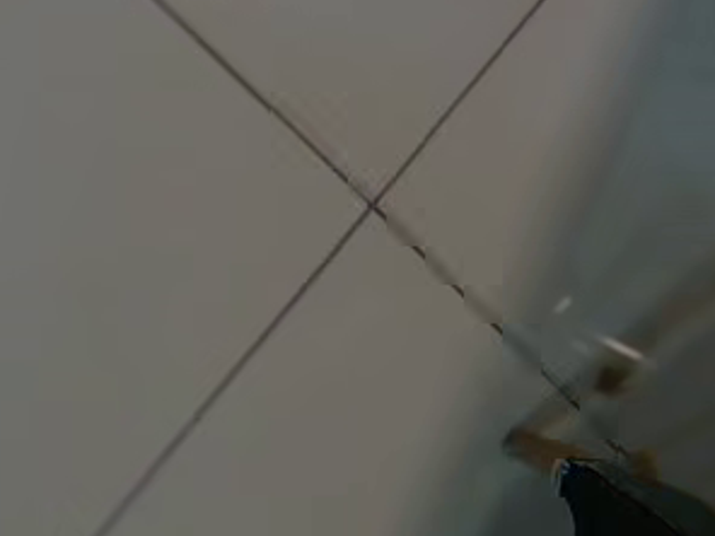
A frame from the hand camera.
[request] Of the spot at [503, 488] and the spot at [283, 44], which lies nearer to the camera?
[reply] the spot at [283, 44]
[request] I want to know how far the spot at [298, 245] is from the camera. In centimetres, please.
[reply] approximately 78.0 cm
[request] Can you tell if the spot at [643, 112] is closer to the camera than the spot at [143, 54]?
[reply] no
